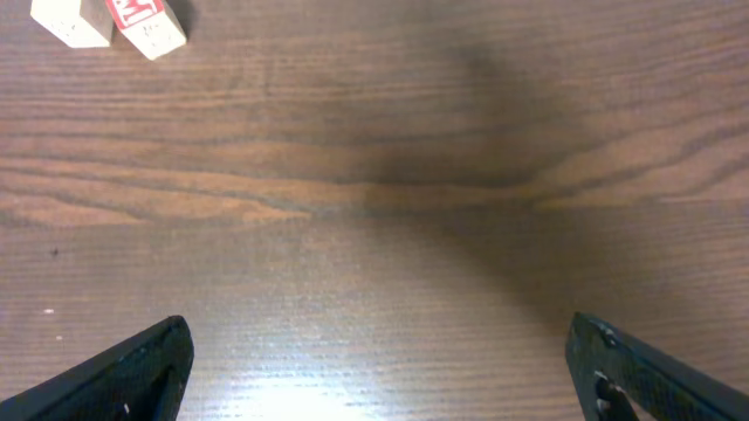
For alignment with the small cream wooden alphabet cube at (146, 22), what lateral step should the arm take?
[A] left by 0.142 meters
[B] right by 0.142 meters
A

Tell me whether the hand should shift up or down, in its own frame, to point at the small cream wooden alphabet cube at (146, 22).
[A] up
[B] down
A

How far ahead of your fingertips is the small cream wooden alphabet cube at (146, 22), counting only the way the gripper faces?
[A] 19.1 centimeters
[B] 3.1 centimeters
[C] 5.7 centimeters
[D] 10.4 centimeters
A

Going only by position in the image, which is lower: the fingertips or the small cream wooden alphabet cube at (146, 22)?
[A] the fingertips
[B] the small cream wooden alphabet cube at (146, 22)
A

